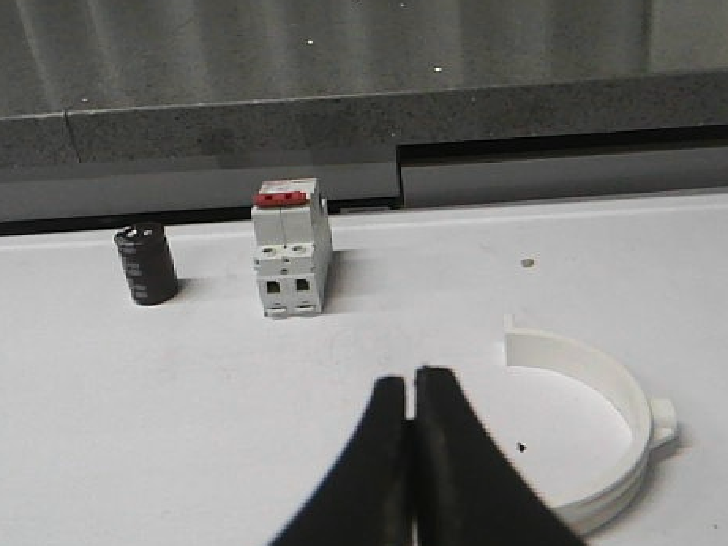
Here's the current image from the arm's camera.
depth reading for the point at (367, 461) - 89 millimetres.
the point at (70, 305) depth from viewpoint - 519 millimetres.
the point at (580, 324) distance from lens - 442 millimetres.
